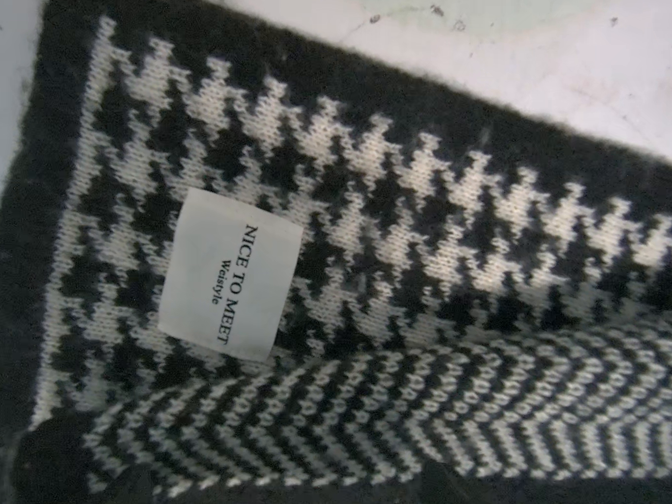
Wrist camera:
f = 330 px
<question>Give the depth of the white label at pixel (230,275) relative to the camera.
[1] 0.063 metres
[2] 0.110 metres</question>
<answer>2</answer>
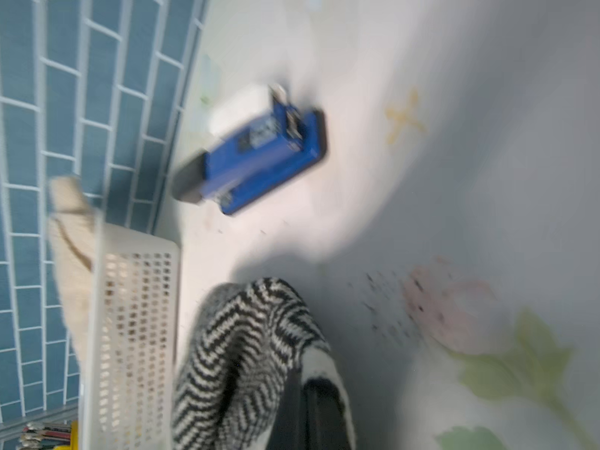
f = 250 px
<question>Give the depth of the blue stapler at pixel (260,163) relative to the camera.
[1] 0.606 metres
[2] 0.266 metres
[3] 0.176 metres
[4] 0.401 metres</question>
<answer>3</answer>
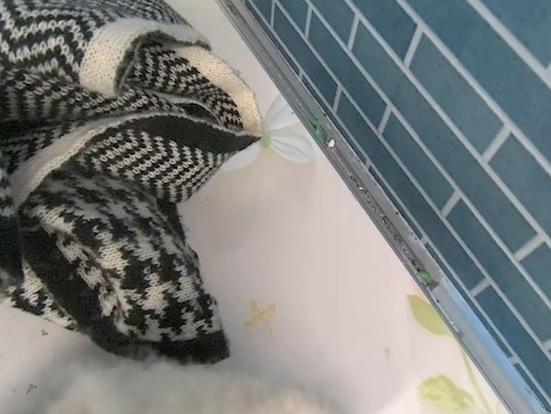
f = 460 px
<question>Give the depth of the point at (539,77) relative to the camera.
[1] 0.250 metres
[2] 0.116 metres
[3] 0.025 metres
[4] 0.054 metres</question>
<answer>1</answer>
